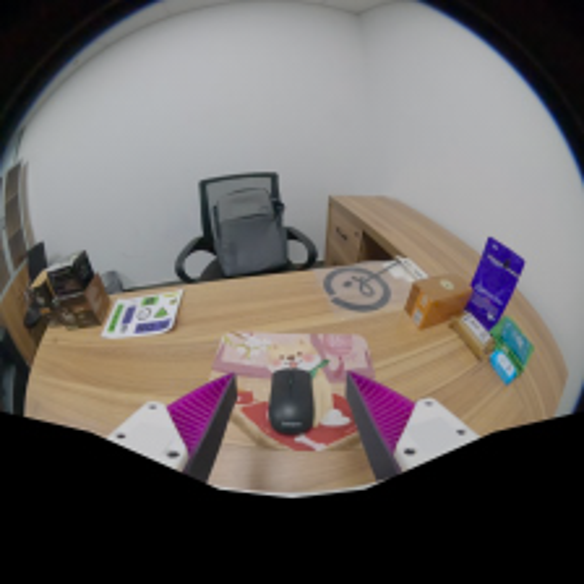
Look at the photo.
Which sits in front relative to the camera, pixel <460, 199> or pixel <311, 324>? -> pixel <311, 324>
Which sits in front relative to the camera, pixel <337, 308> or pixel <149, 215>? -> pixel <337, 308>
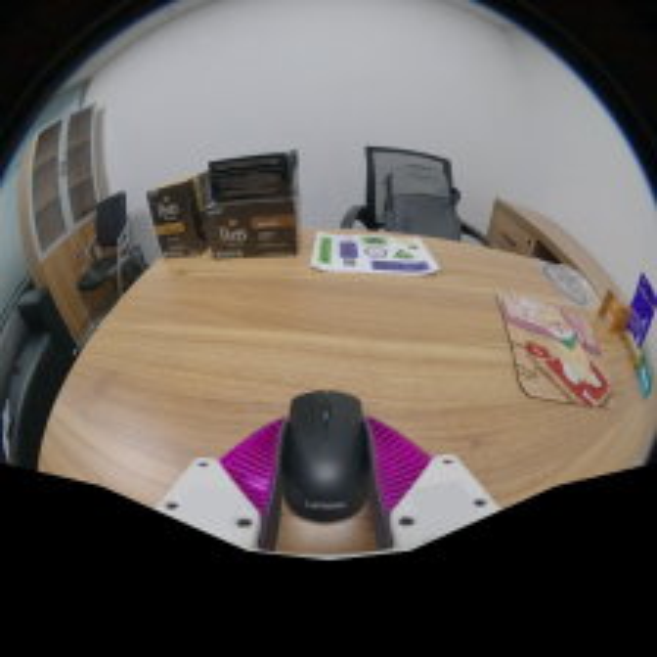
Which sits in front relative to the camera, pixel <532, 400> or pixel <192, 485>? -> pixel <192, 485>
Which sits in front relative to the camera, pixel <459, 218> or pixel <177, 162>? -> pixel <459, 218>
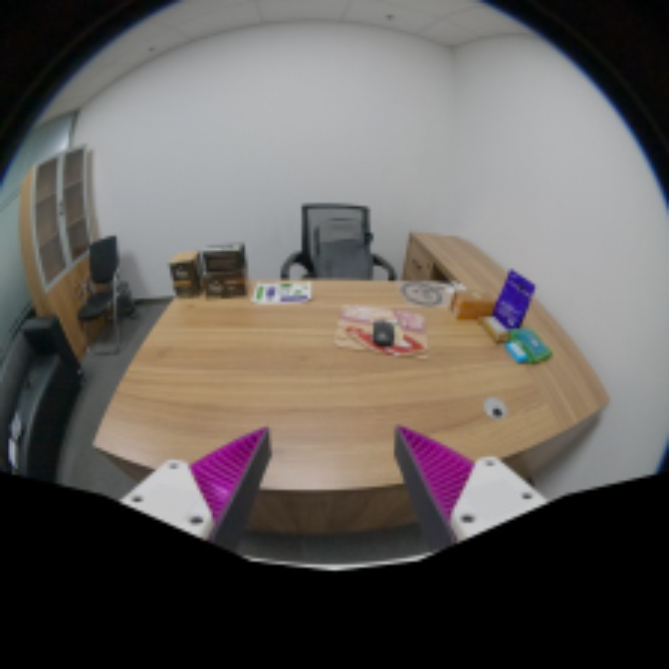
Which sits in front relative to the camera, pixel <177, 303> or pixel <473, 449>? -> pixel <473, 449>
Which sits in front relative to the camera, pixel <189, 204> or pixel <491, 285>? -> pixel <491, 285>
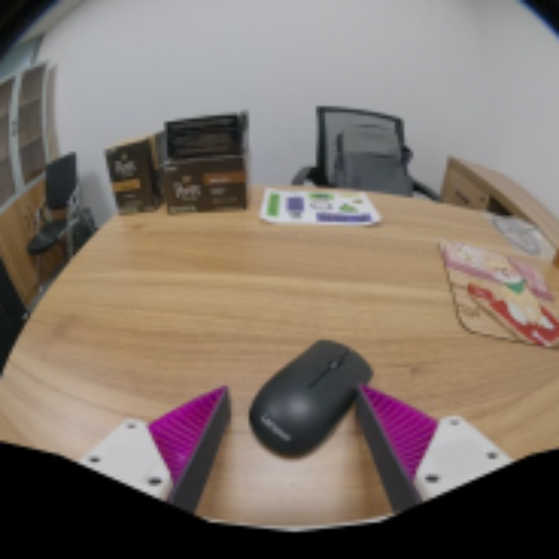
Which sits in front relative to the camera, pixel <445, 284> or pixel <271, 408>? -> pixel <271, 408>
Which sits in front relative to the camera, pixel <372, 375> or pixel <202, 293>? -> pixel <372, 375>
